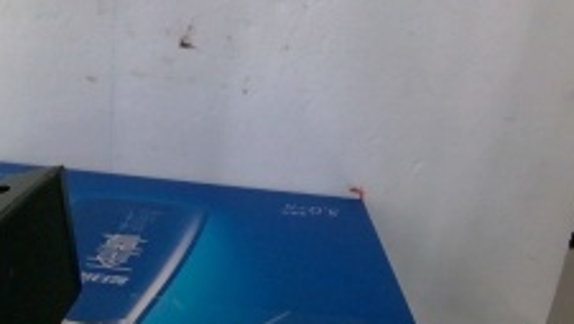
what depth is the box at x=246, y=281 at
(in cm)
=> 22.3 cm.
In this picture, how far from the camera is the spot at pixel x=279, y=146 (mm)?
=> 330 mm.
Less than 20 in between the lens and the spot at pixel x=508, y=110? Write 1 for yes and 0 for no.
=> 1
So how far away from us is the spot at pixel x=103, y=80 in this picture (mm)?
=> 316 mm.
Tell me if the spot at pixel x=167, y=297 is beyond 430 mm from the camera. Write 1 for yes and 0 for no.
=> 0
